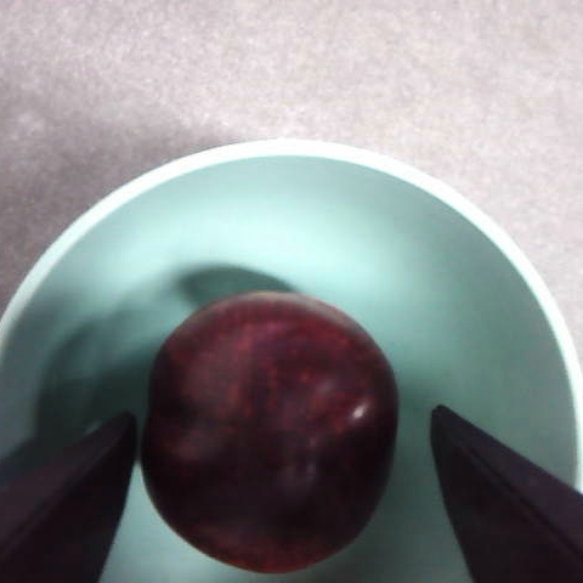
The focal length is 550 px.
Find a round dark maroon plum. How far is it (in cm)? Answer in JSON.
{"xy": [269, 431], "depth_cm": 10.3}
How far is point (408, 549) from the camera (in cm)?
14.5
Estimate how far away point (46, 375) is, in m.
0.123
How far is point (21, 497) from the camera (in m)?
0.086
